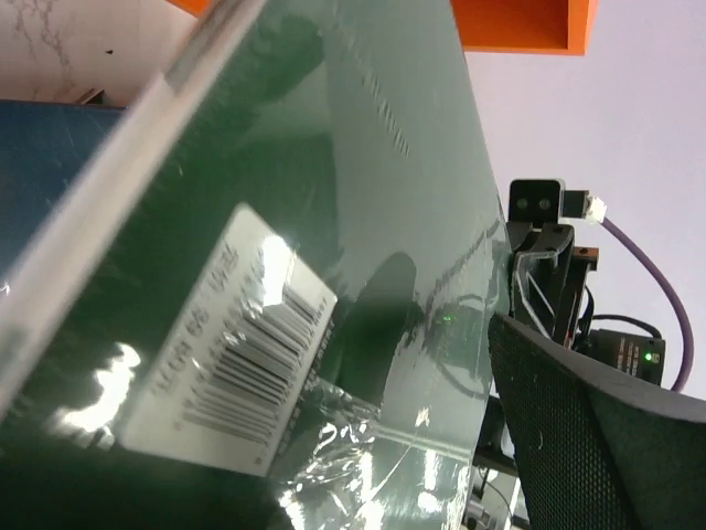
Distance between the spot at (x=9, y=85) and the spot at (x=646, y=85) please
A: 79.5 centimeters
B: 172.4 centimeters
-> A
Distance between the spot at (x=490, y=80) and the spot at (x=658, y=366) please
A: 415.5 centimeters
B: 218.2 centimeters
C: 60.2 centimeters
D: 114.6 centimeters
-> C
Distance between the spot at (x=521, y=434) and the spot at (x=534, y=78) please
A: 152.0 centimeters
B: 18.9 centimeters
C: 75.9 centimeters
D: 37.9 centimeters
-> C
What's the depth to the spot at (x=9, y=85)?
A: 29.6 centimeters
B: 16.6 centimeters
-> A
